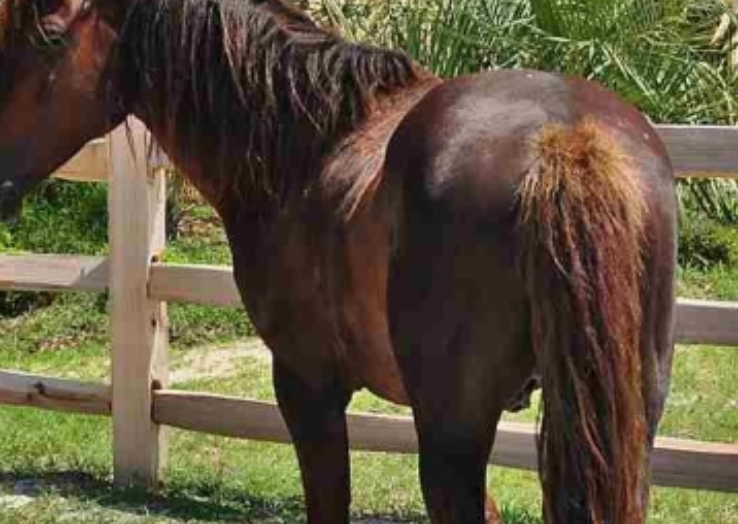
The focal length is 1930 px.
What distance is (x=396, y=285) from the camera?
12.3 ft

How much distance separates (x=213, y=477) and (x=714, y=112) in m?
5.65

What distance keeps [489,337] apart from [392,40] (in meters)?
7.83

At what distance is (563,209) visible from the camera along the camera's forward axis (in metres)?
3.41

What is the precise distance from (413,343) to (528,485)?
383 centimetres

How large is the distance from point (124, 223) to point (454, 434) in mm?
3375

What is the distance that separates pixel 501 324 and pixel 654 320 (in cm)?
32

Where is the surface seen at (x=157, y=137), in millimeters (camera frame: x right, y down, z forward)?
(-514, -303, 4727)

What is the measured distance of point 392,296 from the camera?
3760 millimetres

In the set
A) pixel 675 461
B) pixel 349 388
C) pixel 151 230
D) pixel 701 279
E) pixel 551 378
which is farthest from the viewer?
pixel 701 279

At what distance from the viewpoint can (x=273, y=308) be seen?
15.0ft

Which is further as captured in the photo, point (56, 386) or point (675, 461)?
point (56, 386)

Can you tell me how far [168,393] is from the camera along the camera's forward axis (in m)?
6.88

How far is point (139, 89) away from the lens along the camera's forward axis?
469 cm

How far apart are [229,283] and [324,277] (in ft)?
7.25

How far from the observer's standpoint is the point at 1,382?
7.25m

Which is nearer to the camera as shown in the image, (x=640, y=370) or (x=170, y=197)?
(x=640, y=370)

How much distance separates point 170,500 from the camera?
682 centimetres

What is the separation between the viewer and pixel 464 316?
143 inches

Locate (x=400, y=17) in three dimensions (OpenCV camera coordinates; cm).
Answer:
(19, -143, 1143)

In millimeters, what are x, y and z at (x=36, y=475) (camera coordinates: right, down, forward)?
(-1255, 804, 7267)

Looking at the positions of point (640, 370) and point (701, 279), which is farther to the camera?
point (701, 279)

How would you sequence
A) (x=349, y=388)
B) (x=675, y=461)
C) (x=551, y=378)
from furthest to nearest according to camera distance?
(x=675, y=461)
(x=349, y=388)
(x=551, y=378)
